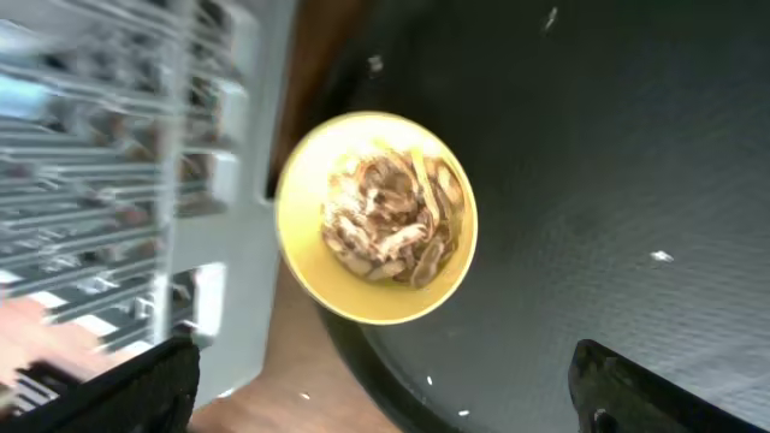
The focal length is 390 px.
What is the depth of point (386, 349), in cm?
28.9
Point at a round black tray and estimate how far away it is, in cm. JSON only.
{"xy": [592, 100], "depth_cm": 22.2}
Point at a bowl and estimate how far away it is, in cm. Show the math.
Location: (378, 302)
Edges: (376, 112), (376, 324)
Size in the image = 324 - 112 = 212 px
Actual size ~ 12.3 cm
Distance from the camera = focal length * actual size / size in the image = 390 * 12.3 / 212 = 22.6 cm
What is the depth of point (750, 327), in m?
0.208
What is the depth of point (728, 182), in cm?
20.4
